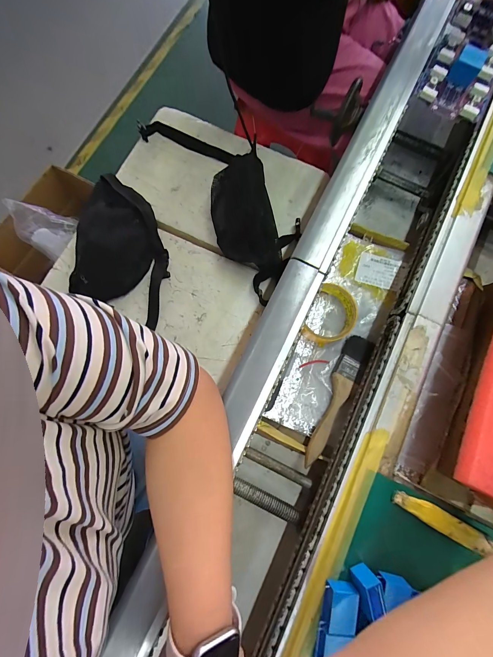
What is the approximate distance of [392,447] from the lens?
318 mm

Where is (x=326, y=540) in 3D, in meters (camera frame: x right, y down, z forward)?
(0.085, 0.225, 0.303)

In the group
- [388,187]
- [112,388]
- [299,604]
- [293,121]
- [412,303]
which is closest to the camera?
[112,388]

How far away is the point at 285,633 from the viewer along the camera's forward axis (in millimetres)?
284

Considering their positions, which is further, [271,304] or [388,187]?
[388,187]

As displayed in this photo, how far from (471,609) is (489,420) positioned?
167 mm

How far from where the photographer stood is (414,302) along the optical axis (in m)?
0.36

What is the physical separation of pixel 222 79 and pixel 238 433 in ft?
2.53

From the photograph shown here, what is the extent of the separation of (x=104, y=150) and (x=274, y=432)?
1296 millimetres

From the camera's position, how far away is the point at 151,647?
0.926 ft

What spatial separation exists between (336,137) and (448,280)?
354 mm

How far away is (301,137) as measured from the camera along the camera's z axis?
29.46 inches

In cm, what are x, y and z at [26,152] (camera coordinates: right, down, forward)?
(-86.7, -69.8, 112.4)

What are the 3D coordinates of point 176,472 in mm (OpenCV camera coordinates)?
(-63, 130, 257)

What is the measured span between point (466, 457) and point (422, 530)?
0.09m

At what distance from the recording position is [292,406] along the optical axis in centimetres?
41.6

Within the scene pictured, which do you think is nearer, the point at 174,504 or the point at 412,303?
the point at 174,504

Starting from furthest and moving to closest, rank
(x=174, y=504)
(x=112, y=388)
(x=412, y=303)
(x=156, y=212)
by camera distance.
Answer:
(x=156, y=212), (x=412, y=303), (x=174, y=504), (x=112, y=388)

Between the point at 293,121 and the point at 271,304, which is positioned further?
the point at 293,121

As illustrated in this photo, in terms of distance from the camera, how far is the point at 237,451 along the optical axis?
31.8 cm

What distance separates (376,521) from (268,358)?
0.21 meters

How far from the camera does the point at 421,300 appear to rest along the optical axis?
0.36 m

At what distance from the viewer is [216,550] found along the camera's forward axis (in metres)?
0.25
